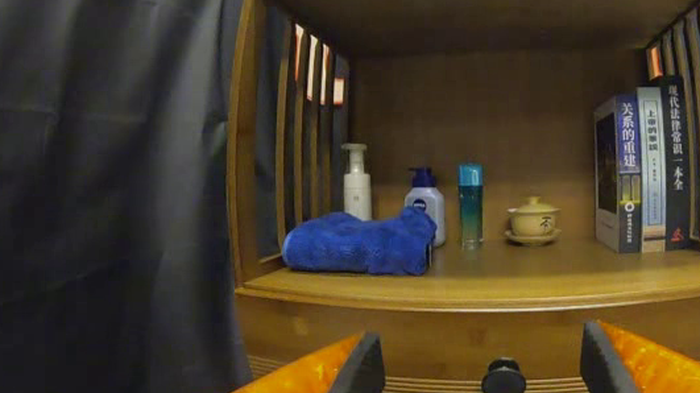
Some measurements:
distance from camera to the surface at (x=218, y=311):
130.5 cm
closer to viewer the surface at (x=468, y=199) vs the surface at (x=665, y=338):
The surface at (x=665, y=338)
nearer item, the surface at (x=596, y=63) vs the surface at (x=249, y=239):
The surface at (x=249, y=239)
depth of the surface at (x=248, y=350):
46.9 cm
